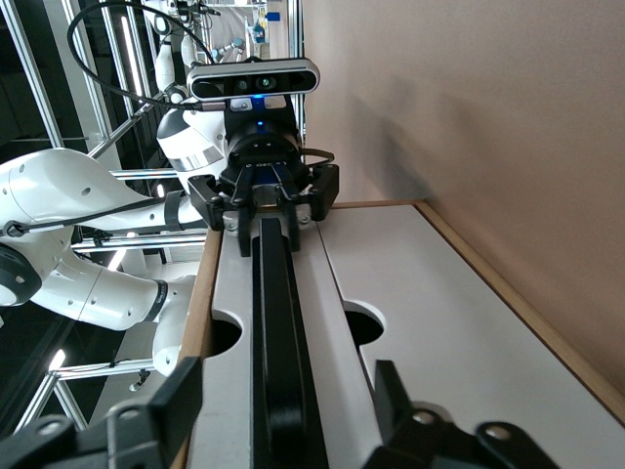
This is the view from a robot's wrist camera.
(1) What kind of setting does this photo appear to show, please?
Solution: A robotics workspace with metal framing
(2) How far off is pixel (x=373, y=272) from whoever took this picture (cm)?
Solution: about 25.5 centimeters
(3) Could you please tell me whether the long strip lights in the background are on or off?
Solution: The strip lights in the background are on.
(4) I need to know which is nearer the camera, pixel (x=604, y=317) or pixel (x=442, y=39).
Solution: pixel (x=604, y=317)
(5) Tell me which of pixel (x=239, y=302) and pixel (x=199, y=426) is more distant from the lens.
Solution: pixel (x=239, y=302)
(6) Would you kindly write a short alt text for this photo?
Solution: A white robot arm with a black gripper and a camera mounted on it reaches over white panels with round cutouts.
(7) is the point at (x=278, y=313) nearer to camera compared to pixel (x=81, y=432)
Solution: no
